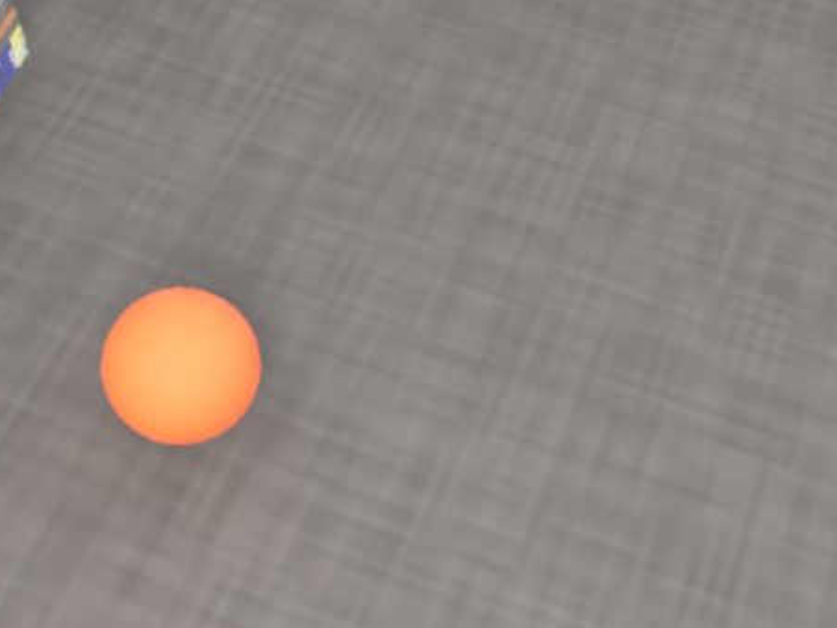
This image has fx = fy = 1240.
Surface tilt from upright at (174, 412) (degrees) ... 25
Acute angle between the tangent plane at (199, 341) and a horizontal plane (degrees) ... 22
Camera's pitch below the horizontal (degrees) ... 58
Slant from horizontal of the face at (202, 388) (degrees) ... 51
